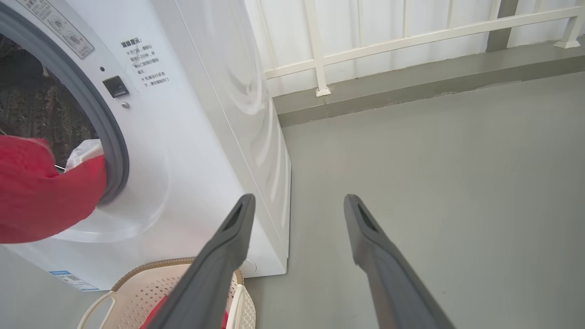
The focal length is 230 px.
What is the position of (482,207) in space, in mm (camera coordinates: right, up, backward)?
(483, -58, -553)

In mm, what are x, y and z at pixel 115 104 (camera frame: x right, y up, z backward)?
(-221, 101, -277)

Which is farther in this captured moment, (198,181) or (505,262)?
(505,262)

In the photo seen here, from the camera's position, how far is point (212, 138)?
0.287 metres

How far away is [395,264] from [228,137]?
291 mm

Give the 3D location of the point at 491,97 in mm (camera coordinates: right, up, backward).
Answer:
(851, 371, -919)

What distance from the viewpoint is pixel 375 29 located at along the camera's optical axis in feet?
3.400

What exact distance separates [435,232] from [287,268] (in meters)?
0.370

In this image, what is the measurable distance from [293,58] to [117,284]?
1133 millimetres

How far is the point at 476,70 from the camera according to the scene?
98.8 cm

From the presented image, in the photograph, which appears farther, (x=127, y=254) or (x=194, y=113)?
(x=127, y=254)

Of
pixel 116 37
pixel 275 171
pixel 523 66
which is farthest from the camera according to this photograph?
pixel 523 66

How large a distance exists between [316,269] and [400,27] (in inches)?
45.56

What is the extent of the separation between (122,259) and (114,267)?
0.050 metres

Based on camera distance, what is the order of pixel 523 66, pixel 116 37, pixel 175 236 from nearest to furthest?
pixel 116 37
pixel 175 236
pixel 523 66

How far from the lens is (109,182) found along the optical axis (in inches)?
14.04

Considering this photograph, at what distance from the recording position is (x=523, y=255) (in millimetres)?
446

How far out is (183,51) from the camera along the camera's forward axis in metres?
0.237

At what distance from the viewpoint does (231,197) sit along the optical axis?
1.164 feet

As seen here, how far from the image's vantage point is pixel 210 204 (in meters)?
0.365

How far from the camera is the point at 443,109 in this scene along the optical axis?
93.3cm

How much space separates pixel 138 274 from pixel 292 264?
0.340m

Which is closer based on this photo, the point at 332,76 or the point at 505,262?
the point at 505,262
